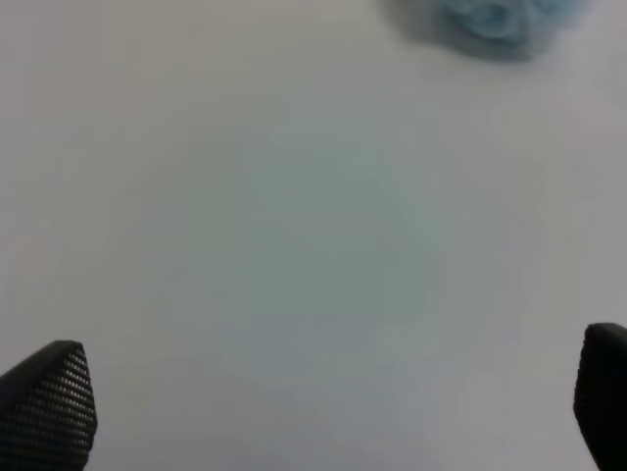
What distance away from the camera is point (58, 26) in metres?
0.541

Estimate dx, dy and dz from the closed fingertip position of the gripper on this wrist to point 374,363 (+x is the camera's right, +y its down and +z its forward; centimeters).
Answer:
(3.3, 5.2, 25.8)

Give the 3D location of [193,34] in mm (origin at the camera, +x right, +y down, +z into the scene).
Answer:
(-111, -183, 544)

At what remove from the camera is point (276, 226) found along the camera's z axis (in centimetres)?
43.3

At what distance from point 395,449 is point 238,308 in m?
0.132

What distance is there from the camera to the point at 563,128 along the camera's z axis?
1.644ft

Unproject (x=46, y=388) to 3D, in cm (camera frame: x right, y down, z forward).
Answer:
(-4.6, 2.6, 10.2)

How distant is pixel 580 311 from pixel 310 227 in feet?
0.634

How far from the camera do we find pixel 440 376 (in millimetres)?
376

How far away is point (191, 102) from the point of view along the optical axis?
497mm

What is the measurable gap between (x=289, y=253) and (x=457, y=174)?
0.493 feet

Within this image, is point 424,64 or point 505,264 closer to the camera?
point 505,264

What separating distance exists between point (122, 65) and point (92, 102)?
4.9cm

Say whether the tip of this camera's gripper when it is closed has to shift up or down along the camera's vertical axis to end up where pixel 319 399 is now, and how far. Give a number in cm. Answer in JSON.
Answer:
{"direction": "down", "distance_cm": 7.1}

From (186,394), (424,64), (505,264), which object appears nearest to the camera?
(186,394)

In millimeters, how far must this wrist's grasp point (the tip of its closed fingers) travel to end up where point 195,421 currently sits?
258

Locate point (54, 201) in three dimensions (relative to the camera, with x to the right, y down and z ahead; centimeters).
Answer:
(-19.0, -2.5, 43.6)

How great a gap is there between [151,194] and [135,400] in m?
0.155

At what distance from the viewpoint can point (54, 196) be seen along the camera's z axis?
438 millimetres

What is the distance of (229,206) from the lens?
44.1cm

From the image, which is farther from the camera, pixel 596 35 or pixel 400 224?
pixel 596 35

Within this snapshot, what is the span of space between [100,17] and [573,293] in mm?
465

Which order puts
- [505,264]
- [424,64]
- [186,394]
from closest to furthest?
[186,394] → [505,264] → [424,64]

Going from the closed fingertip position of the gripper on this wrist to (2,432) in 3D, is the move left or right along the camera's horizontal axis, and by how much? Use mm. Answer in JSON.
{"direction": "left", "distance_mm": 51}

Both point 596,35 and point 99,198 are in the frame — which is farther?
point 596,35

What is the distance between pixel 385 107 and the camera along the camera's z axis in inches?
19.90

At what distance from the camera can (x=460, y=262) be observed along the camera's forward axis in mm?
423
